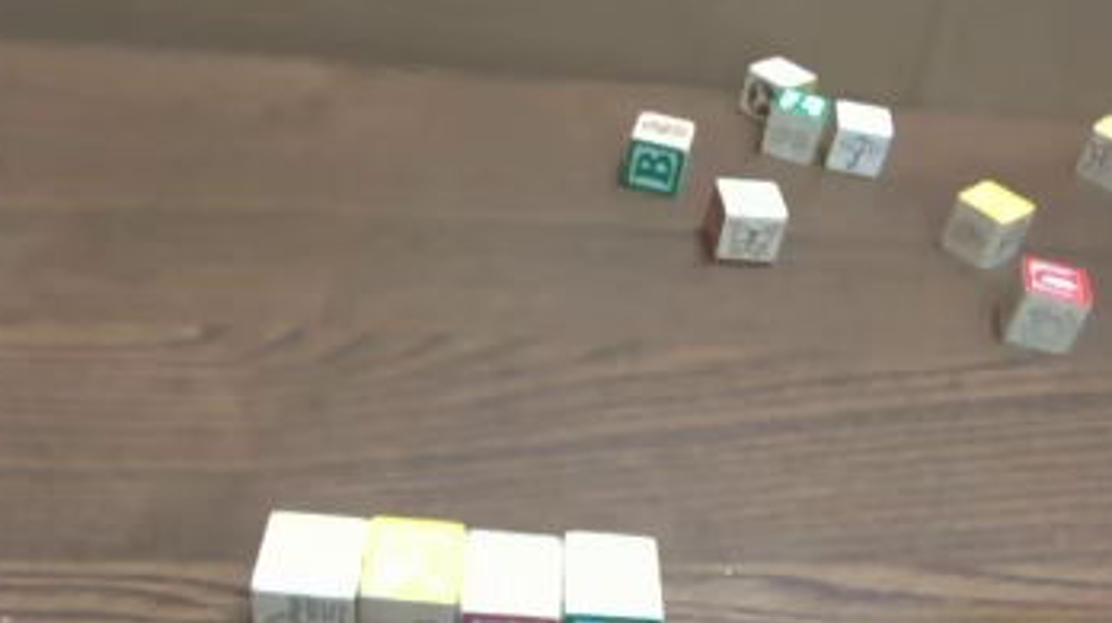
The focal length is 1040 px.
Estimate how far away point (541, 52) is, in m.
0.640
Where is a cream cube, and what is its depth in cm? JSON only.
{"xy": [861, 145], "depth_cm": 58.0}
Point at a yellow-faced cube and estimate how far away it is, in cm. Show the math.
Position in the image: (413, 570)
Endpoints: (361, 583), (457, 593)
Apparent size = √((457 − 361)² + (593 − 583)²) = 97 px
True size ≈ 2.8 cm
Distance = focal length × true size ÷ apparent size = 1040 × 2.8 ÷ 97 = 30.0 cm
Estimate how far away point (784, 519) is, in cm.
38.5
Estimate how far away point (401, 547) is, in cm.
31.4
